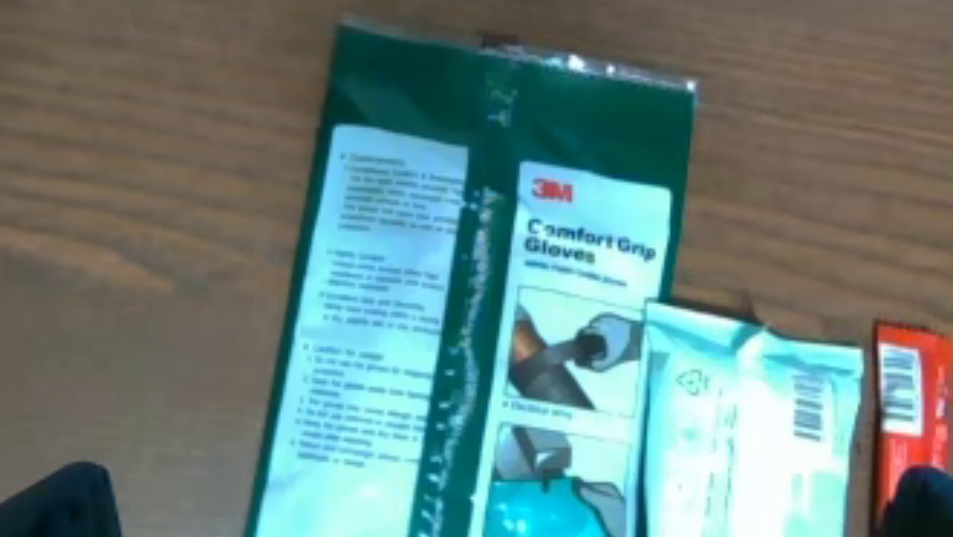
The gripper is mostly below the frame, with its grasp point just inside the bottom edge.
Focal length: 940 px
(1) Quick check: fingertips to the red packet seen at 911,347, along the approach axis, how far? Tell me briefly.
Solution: 22.2 centimetres in the pointing direction.
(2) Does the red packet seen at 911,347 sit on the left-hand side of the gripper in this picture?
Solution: no
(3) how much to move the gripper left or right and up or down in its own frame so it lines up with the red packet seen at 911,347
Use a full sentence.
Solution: The gripper should go 16.0 centimetres to the right and 14.0 centimetres down.
